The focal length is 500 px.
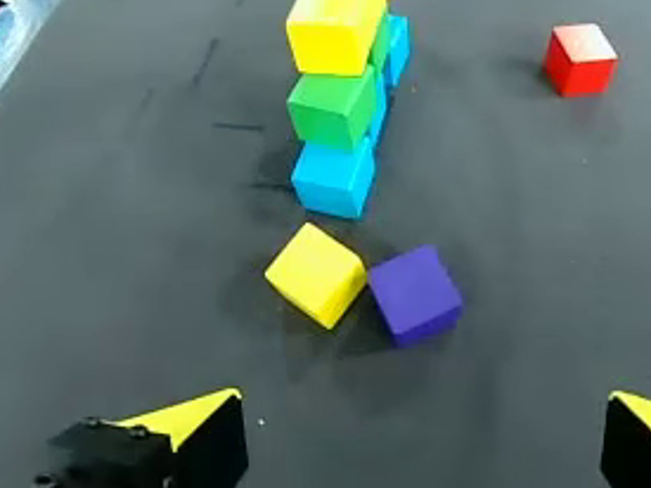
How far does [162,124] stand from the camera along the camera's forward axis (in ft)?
0.983

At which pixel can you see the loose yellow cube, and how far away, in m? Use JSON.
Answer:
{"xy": [316, 273], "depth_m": 0.209}

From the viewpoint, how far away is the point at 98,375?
240mm

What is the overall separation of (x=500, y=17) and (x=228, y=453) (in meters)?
0.301

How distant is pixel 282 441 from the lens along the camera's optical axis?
0.693 ft

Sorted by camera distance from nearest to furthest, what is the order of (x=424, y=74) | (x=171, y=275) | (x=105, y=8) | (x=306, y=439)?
1. (x=306, y=439)
2. (x=171, y=275)
3. (x=424, y=74)
4. (x=105, y=8)

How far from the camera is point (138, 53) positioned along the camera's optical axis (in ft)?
1.102

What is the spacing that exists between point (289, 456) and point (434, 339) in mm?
84

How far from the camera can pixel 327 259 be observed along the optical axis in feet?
0.691

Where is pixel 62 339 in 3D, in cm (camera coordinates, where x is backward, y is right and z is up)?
(-25.2, -15.1, -5.5)

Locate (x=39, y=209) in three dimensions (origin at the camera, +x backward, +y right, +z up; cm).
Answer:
(-29.3, -19.3, 1.9)

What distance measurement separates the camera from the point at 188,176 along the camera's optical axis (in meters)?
0.279

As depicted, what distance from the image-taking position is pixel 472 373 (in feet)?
0.680

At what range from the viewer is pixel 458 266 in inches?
8.98

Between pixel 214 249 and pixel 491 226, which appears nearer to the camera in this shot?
pixel 491 226

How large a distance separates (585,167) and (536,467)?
0.156m

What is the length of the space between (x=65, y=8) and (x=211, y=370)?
0.377 meters

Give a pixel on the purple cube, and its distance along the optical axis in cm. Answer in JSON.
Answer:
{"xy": [415, 292], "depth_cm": 19.8}

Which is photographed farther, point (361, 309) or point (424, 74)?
point (424, 74)
